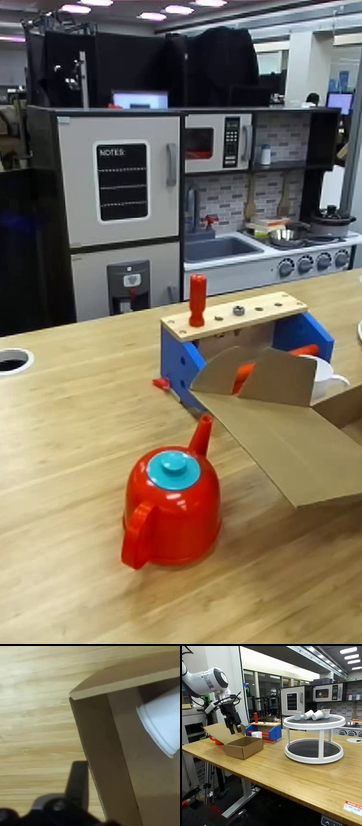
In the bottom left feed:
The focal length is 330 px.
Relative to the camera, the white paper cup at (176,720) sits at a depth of 241 millimeters.
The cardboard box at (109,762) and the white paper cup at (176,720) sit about 72 millimeters from each other.
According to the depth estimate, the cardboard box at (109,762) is 284 millimeters from the camera.
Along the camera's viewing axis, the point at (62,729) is 326 millimeters out.
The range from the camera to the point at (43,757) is 346 millimeters.
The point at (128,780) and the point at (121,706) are 73 millimeters apart.
